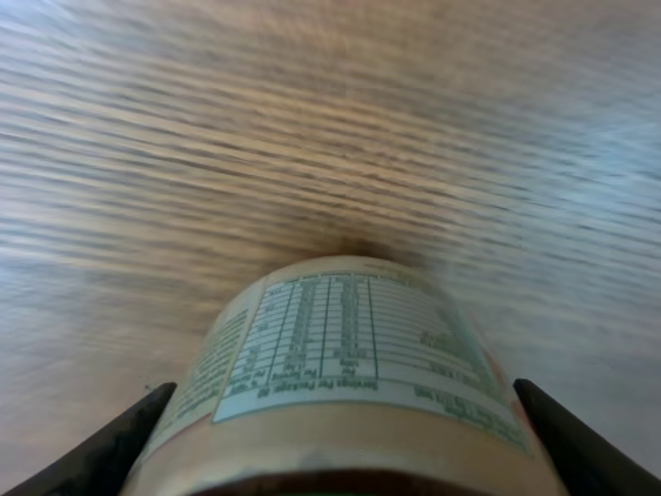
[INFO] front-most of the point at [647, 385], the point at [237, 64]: the point at [237, 64]
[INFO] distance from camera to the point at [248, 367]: 6.9 cm
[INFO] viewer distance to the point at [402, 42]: 9.6 cm
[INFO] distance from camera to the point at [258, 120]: 10.2 cm
